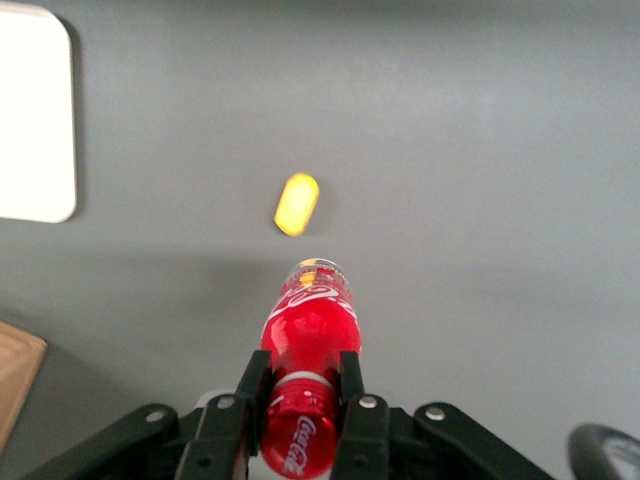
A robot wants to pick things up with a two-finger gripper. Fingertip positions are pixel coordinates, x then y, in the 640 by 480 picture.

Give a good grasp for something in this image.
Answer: [[275, 194], [318, 211]]

